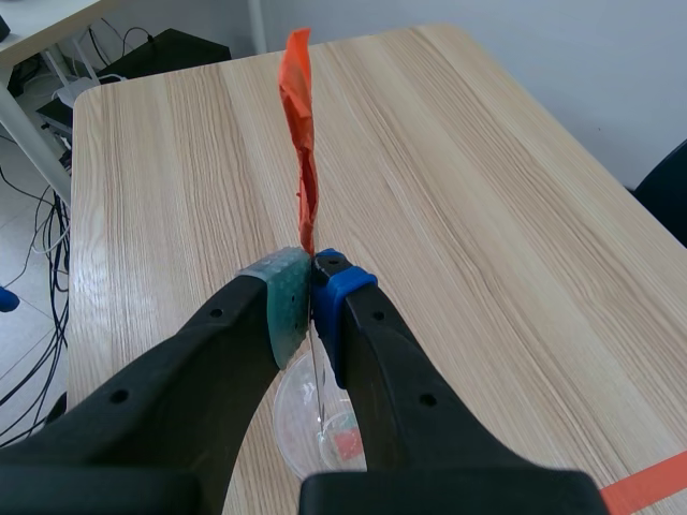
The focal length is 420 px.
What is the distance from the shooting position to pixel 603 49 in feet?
2.284

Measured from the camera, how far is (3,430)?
999 mm

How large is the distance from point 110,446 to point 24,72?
2.573 m

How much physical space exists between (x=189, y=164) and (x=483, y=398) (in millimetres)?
408

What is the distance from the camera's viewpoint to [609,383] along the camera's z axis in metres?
0.350

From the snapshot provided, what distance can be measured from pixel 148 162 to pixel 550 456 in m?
0.511

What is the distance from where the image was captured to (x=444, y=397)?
0.222ft

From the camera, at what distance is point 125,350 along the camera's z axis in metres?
0.369

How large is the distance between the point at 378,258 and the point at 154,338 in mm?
222

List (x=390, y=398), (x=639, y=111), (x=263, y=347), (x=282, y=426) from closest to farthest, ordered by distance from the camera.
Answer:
(x=390, y=398) < (x=263, y=347) < (x=282, y=426) < (x=639, y=111)

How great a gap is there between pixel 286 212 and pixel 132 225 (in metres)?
0.165

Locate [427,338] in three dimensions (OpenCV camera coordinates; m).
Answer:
(0.069, 0.074, 0.374)

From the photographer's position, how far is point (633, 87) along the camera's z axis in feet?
2.282

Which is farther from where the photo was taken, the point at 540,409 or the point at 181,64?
the point at 181,64

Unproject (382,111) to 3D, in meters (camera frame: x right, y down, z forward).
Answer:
(0.043, -0.192, 0.558)

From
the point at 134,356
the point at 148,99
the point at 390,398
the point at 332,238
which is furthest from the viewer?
the point at 148,99

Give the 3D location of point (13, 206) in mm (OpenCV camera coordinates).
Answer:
(-1167, -169, 1433)

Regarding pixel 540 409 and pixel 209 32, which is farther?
pixel 209 32

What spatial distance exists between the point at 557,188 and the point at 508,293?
0.535 feet

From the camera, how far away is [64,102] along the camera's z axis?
0.994 meters

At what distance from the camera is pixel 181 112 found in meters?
0.556

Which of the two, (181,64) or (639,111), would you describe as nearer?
(639,111)

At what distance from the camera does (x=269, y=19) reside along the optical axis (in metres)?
1.341
